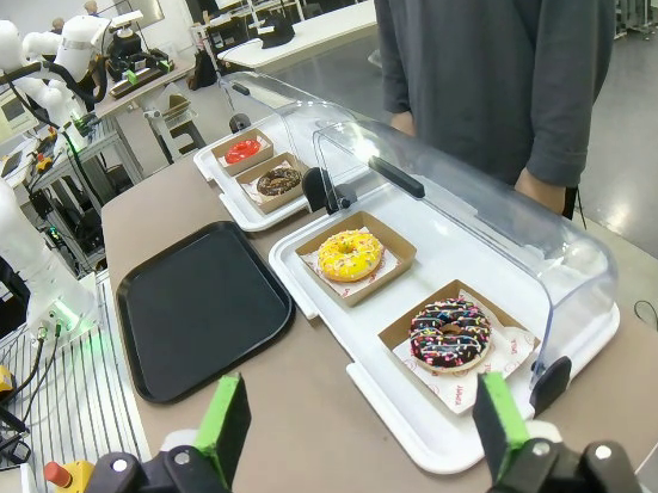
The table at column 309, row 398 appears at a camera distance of 487 mm.
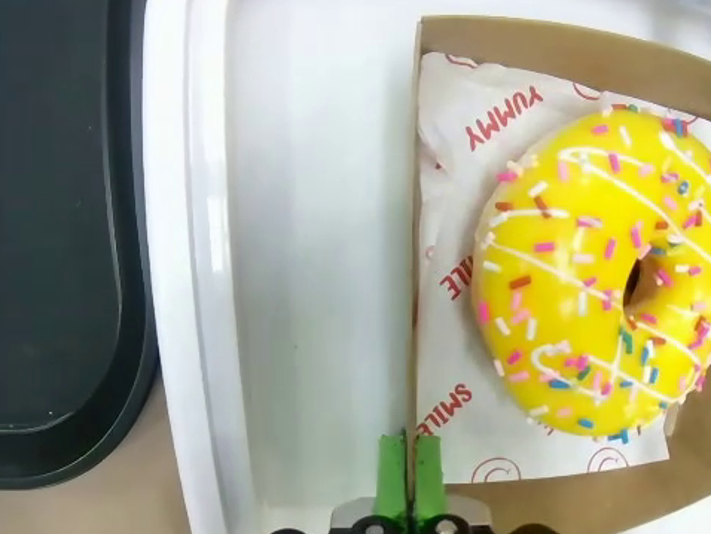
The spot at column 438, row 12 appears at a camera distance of 127 mm.
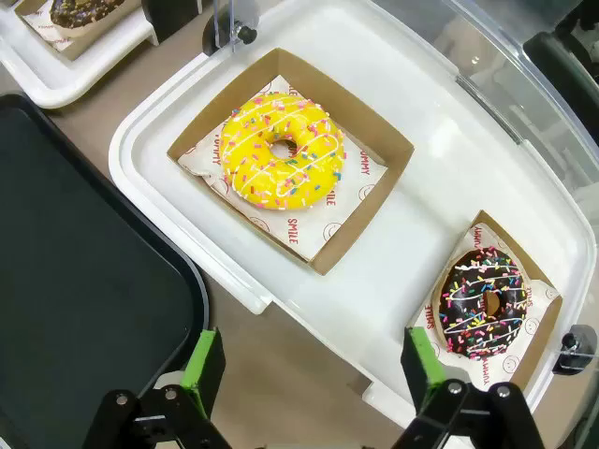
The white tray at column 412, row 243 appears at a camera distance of 266 mm.
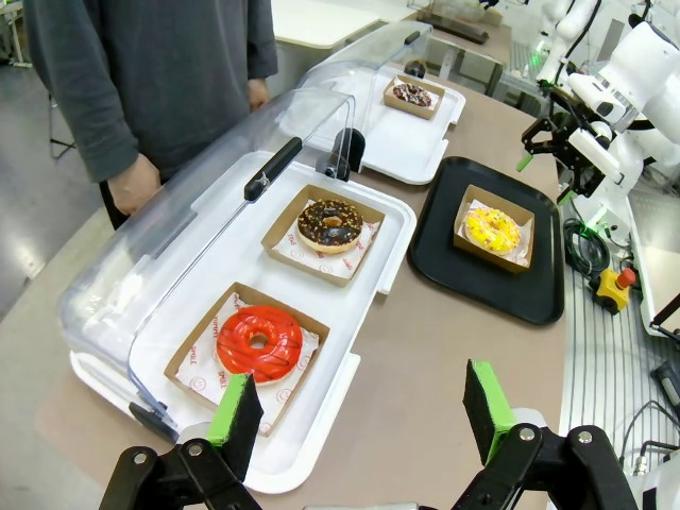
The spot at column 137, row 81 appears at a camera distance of 466 mm.
